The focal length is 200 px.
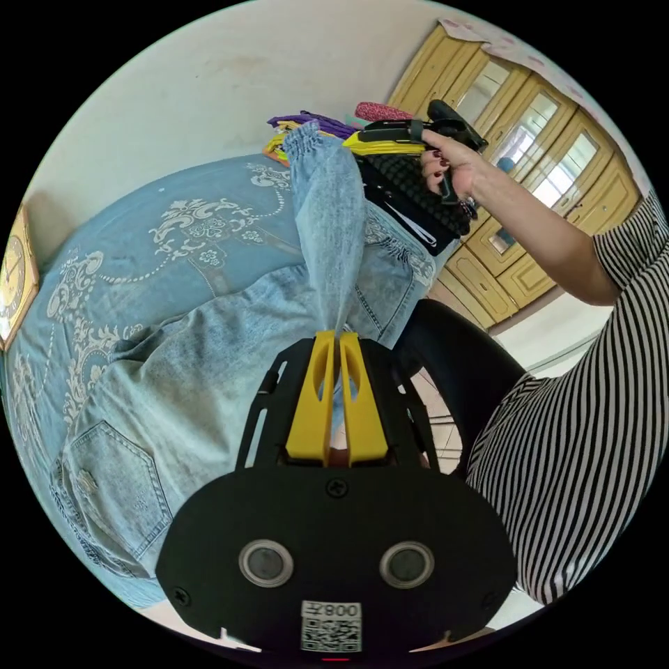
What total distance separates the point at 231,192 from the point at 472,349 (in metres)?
0.712

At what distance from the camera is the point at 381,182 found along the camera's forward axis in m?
0.440

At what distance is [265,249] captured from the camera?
35.0cm

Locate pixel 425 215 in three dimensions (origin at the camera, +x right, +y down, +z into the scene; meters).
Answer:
(0.241, -0.335, 0.437)

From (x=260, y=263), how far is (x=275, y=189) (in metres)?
0.331

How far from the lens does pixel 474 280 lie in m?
1.250

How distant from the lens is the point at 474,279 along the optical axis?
1.241m

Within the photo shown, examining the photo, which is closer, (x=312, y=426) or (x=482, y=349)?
(x=312, y=426)

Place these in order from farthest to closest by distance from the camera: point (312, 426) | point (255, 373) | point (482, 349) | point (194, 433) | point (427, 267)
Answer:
point (427, 267) → point (482, 349) → point (255, 373) → point (194, 433) → point (312, 426)

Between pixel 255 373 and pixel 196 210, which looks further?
pixel 196 210

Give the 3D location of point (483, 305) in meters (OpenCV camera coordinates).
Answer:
(1.207, -0.277, 1.321)

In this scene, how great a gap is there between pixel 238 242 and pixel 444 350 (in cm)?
47.6

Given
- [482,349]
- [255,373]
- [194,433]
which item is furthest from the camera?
[482,349]

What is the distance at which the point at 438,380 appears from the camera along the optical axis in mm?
381

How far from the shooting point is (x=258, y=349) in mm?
261

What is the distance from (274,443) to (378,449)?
0.121 ft

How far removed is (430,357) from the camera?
1.308 feet

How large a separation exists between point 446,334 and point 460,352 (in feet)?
0.160

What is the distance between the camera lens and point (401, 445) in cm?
6.2

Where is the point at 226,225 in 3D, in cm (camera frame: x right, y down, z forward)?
(-24.2, -25.2, 34.9)

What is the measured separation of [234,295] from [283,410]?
26.9cm

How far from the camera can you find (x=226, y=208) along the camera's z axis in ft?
1.220

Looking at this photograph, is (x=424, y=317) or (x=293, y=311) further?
(x=424, y=317)
